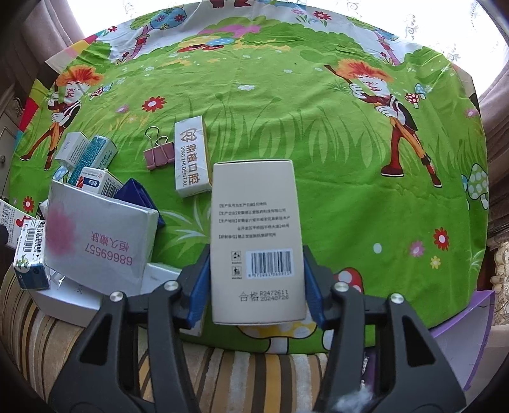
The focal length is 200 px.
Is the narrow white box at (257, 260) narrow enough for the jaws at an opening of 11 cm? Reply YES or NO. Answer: YES.
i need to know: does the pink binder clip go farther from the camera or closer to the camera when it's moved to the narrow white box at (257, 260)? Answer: closer
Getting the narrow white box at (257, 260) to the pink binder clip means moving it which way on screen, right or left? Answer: left
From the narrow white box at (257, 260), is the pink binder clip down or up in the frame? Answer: up
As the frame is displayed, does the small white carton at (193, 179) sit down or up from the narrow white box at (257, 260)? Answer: up
